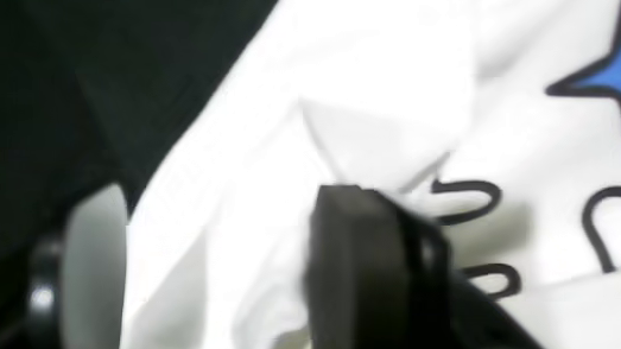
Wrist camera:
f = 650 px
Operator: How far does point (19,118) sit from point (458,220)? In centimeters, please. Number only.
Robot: 19.0
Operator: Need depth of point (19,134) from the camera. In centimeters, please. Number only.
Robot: 26.5
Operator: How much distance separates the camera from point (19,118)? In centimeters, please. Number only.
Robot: 26.6
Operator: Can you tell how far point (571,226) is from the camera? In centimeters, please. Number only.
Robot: 16.9
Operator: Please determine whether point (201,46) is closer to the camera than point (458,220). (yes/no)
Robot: No
